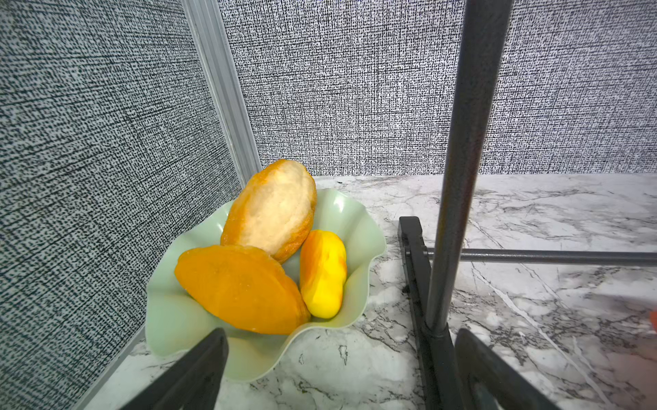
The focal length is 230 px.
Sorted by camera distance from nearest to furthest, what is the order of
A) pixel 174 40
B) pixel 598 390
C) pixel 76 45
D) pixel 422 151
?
pixel 598 390, pixel 76 45, pixel 174 40, pixel 422 151

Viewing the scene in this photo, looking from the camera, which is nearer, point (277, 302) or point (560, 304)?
point (277, 302)

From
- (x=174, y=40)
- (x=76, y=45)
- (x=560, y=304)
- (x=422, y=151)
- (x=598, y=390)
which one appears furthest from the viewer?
(x=422, y=151)

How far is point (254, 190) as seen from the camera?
0.255m

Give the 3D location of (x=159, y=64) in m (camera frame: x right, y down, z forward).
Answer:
(-0.266, -0.205, 0.345)

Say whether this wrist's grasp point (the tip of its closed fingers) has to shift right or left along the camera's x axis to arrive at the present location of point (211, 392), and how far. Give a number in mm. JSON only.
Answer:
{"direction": "left", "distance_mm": 46}

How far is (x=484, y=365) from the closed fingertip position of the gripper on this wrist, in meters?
0.052

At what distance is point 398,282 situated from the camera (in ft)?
0.841

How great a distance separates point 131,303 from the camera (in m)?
0.291

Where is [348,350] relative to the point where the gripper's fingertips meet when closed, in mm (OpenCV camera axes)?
(11, 66, 107)

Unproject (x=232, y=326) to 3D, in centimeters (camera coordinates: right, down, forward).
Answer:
(-9.7, 10.3, 21.4)

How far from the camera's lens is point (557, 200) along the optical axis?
1.141 feet

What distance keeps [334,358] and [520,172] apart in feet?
1.574

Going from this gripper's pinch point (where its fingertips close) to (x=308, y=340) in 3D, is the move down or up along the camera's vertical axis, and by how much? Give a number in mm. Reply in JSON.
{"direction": "down", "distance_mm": 62}

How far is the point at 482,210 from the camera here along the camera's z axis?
341 mm

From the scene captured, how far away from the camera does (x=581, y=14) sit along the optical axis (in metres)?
0.345

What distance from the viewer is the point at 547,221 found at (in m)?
0.313

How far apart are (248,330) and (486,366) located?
0.200 meters

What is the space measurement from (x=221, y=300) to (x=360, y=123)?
0.392 m

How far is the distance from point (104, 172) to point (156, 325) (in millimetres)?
212

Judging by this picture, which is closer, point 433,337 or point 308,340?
point 433,337

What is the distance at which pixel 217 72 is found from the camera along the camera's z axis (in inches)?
17.26

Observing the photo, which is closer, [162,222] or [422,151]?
[162,222]

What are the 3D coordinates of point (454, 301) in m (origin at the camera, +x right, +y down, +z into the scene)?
(0.119, 0.086, 0.230)

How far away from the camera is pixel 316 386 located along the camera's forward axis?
0.180 metres

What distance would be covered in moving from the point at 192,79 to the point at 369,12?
32.2 cm

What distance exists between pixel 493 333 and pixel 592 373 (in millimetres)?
65
